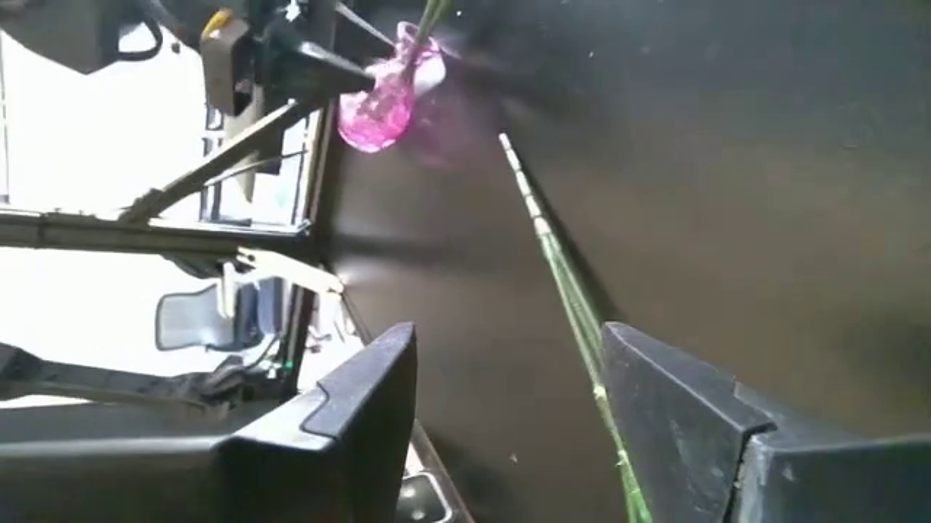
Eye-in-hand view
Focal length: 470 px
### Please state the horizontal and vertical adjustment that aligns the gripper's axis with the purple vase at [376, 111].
0.094 meters left and 0.036 meters up

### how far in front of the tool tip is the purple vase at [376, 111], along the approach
0.322 meters

